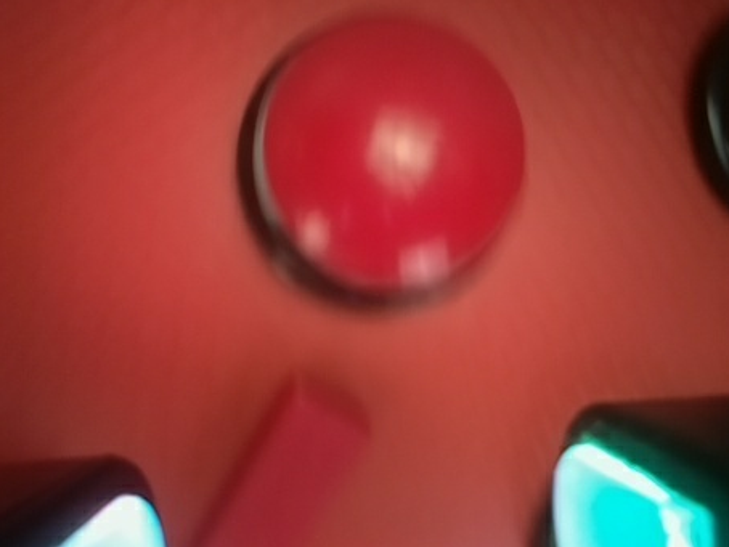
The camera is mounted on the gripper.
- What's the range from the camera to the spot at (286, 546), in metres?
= 0.162
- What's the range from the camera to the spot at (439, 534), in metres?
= 0.181
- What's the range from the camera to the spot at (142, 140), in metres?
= 0.167
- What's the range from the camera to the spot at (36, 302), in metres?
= 0.164
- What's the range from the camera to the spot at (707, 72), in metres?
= 0.184
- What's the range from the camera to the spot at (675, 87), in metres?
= 0.186
